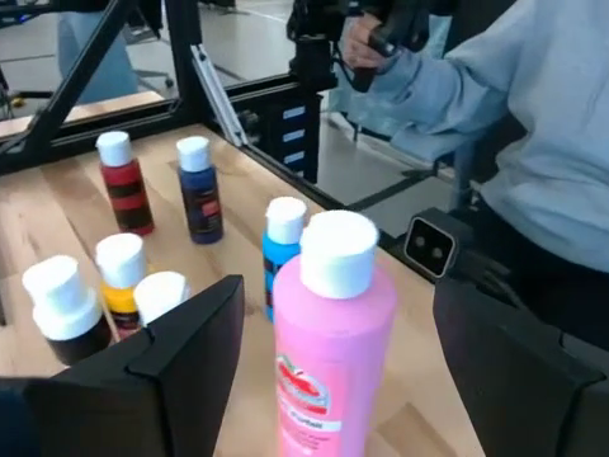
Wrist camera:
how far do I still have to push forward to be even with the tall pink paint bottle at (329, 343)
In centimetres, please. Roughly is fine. ~3 cm
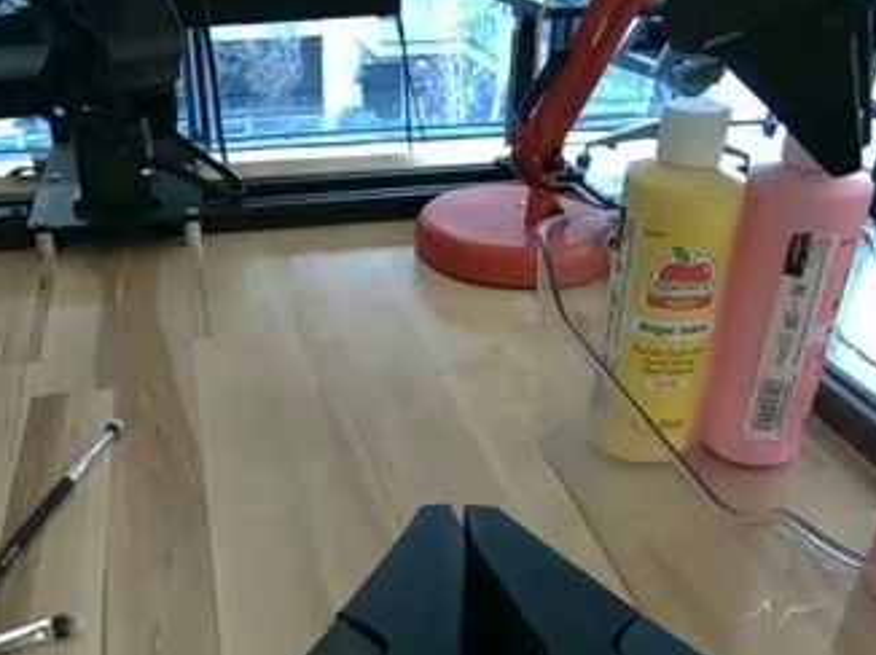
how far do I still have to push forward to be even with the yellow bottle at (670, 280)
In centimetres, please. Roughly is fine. ~27 cm
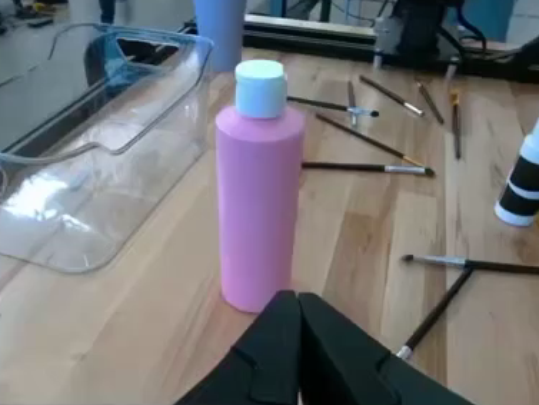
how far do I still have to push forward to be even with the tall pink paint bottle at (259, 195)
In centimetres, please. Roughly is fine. ~16 cm
